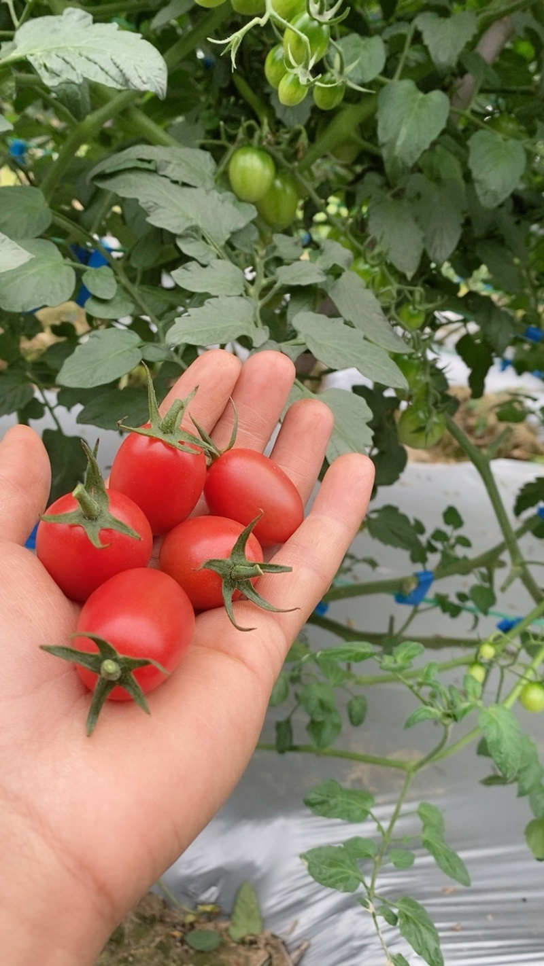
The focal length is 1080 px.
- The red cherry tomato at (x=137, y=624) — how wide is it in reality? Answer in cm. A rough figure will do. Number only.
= 3
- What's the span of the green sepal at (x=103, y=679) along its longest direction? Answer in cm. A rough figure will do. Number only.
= 4
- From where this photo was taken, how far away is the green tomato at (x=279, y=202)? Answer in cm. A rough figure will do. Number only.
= 47
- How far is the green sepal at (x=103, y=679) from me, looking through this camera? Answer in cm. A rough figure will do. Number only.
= 32
